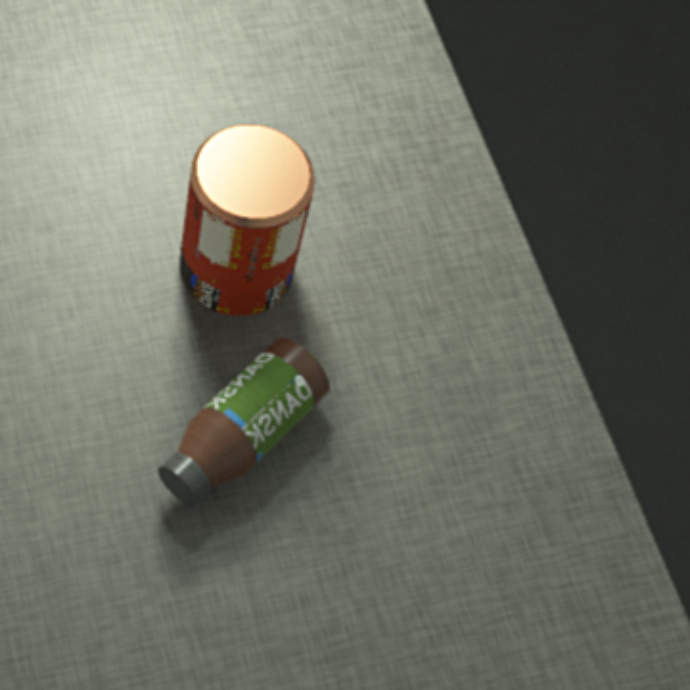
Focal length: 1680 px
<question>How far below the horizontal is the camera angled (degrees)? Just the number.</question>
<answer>59</answer>
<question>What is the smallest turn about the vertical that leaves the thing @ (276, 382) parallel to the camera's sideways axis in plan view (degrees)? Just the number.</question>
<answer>50</answer>
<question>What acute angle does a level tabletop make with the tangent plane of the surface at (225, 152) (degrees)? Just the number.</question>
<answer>0</answer>
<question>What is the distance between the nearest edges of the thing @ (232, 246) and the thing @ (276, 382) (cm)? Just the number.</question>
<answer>3.3</answer>
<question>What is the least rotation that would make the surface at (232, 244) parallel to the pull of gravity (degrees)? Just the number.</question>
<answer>0</answer>
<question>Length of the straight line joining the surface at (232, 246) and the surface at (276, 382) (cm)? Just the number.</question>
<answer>8.5</answer>
